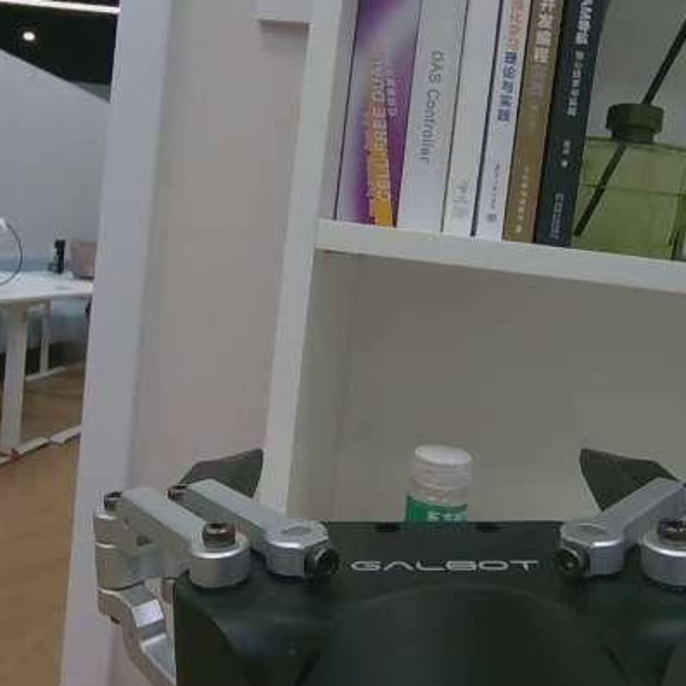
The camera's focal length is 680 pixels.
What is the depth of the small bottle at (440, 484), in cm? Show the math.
Physical size ≈ 3.9 cm
Opposite edges: (410, 481), (468, 488)
Apparent size = sqrt((468 - 410)^2 + (488 - 481)^2) = 58 px
Depth = focal length * physical size / apparent size = 680 * 3.9 / 58 = 45.7 cm
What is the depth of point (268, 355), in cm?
67.4
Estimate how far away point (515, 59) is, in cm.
44.5
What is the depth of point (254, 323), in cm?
67.3
